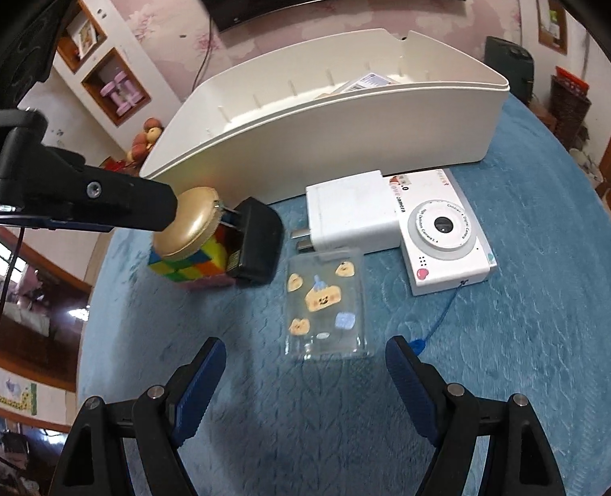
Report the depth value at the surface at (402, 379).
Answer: 8.5 centimeters
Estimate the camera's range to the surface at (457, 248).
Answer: 12.2 centimeters
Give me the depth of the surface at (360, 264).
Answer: 13.3 centimeters
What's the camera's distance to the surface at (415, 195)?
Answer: 15.1 centimeters
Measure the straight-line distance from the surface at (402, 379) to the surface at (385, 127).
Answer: 15.2 centimeters
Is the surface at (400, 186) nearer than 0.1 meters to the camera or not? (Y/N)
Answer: N
